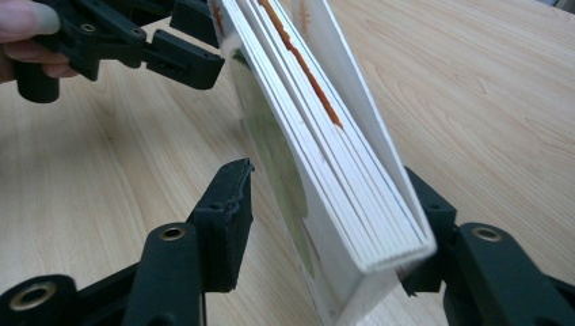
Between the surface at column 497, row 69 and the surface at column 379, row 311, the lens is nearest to the surface at column 379, row 311.
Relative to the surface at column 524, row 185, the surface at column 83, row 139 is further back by 2 inches.
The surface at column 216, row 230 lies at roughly 3 inches from the camera.
